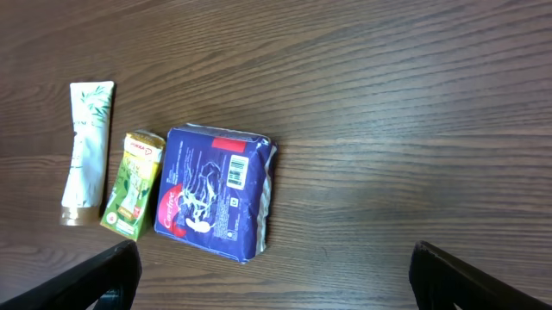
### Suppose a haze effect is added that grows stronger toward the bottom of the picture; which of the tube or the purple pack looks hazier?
The purple pack.

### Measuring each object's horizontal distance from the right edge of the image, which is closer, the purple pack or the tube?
The purple pack.

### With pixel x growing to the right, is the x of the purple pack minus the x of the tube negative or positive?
Positive.

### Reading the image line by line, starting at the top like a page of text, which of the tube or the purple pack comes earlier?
The tube.

